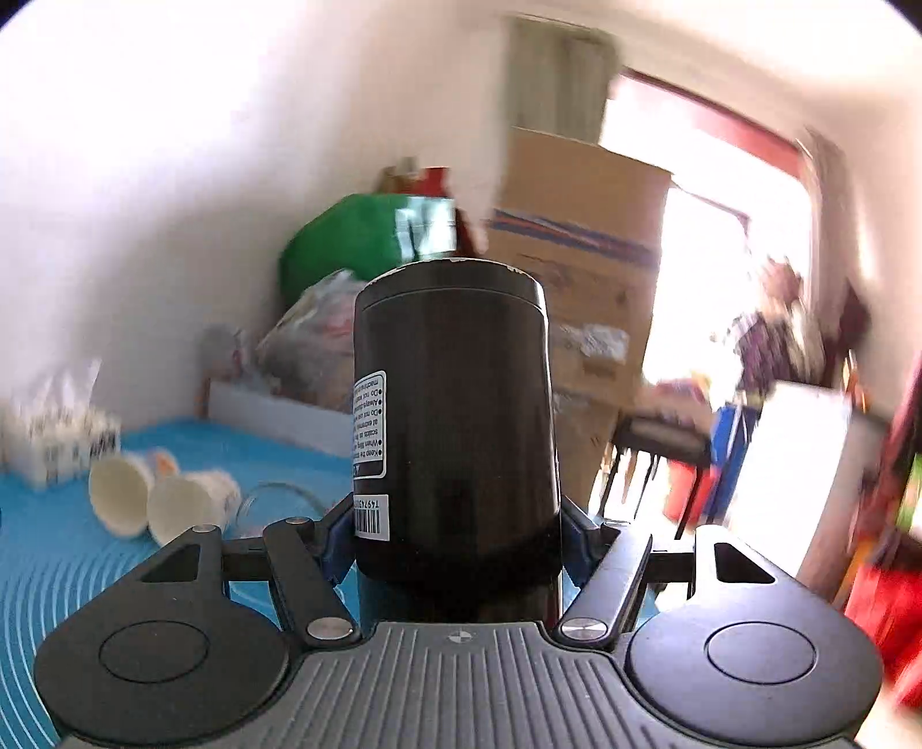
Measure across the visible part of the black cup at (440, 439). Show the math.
Actual span ≈ 5.2 cm
Endpoints: (353, 439), (555, 439)
Apparent span = 555 - 353 = 202 px
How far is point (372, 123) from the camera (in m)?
1.015
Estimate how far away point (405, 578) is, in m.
0.096
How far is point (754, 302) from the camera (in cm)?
182.6
